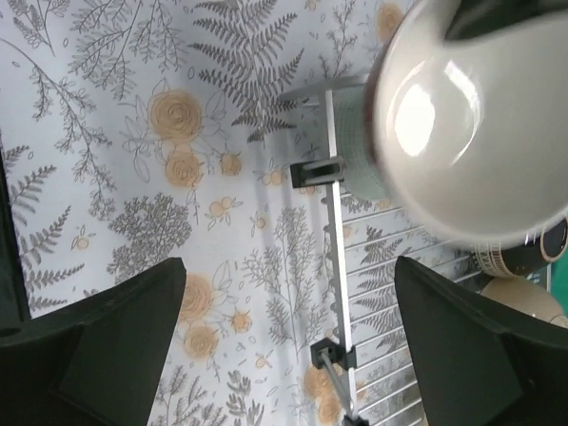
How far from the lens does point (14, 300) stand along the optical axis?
0.255 meters

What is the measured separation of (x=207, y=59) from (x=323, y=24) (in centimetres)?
11.5

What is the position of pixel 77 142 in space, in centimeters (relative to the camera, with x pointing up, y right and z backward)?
(4.9, -14.4, -26.2)

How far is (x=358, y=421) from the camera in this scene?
31.5 cm

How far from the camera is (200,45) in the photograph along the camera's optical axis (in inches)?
11.49

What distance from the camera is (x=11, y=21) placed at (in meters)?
0.239

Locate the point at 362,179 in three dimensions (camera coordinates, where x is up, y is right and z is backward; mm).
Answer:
(26, 60, -288)

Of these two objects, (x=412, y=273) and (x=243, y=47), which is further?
(x=243, y=47)

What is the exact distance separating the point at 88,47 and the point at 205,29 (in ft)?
0.283

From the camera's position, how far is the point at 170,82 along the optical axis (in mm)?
285

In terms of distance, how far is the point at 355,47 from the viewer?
356 millimetres

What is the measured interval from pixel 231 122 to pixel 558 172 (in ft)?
0.748

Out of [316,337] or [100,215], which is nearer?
[100,215]

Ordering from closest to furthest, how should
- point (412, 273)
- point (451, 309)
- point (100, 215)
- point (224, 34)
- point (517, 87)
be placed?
1. point (451, 309)
2. point (412, 273)
3. point (517, 87)
4. point (100, 215)
5. point (224, 34)

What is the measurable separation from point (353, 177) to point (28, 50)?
238 millimetres

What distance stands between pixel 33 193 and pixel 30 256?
43 mm

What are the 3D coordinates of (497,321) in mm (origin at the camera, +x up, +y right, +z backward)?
(-24, 47, -80)

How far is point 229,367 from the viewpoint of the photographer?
33.3cm

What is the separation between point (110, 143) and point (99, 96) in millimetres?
33

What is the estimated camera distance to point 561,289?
49.3cm

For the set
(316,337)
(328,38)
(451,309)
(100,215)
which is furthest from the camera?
(316,337)

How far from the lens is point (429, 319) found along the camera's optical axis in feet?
0.356
